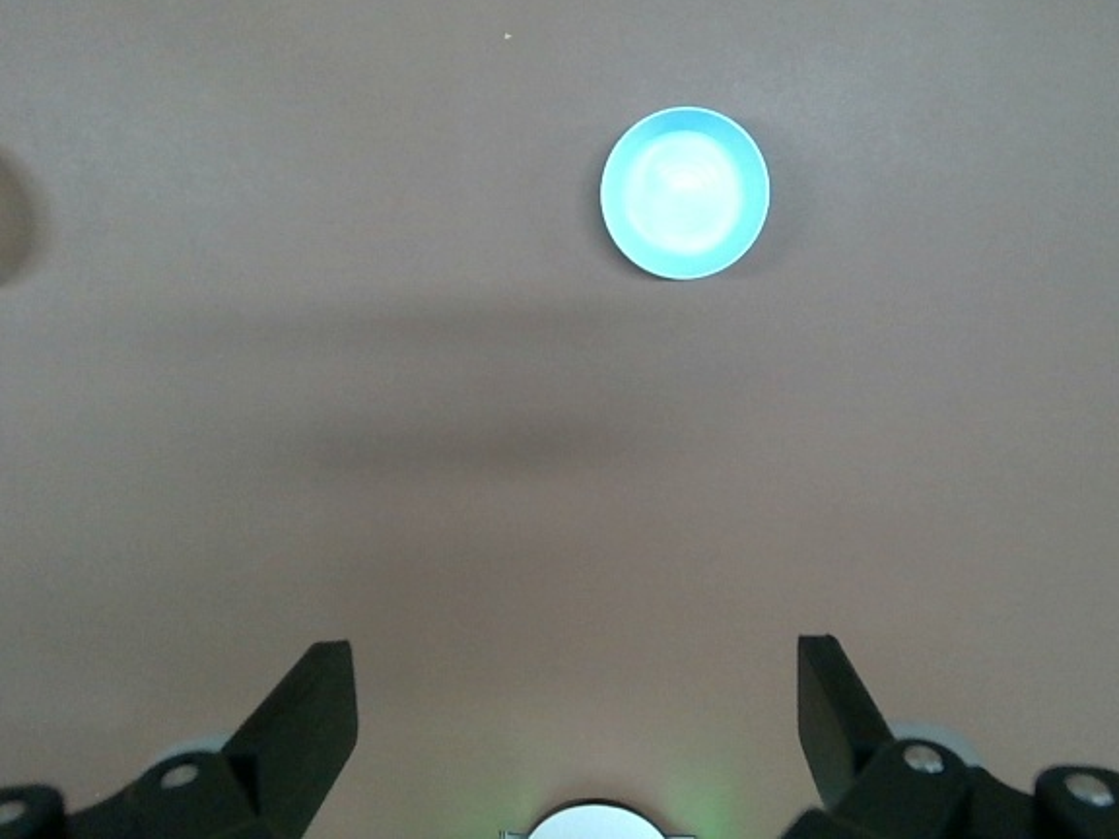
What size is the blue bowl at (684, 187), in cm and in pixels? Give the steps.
Real size ≈ 12.2 cm
Edge pixels: (684, 107), (684, 278)
Size in the image = 278 - 107 = 171 px
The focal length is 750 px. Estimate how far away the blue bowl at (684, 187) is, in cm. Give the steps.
Distance from the camera = focal length * real size / size in the image = 750 * 12.2 / 171 = 53.5 cm
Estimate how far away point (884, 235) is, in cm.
57.4
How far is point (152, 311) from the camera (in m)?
0.609
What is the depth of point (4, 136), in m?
0.583
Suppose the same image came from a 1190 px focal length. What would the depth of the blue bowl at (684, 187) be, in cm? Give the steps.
Distance from the camera = focal length * real size / size in the image = 1190 * 12.2 / 171 = 84.9 cm
